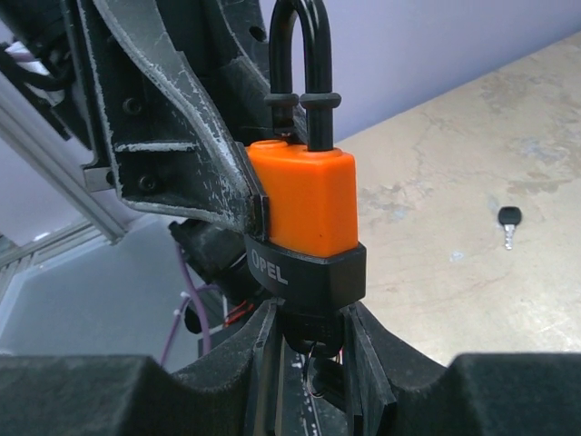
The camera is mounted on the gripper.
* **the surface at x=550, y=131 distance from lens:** 53cm.
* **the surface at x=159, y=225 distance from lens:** 76cm.
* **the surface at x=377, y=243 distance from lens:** 52cm.
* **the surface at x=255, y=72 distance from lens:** 14cm.
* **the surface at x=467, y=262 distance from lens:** 45cm.
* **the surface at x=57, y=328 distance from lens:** 66cm.
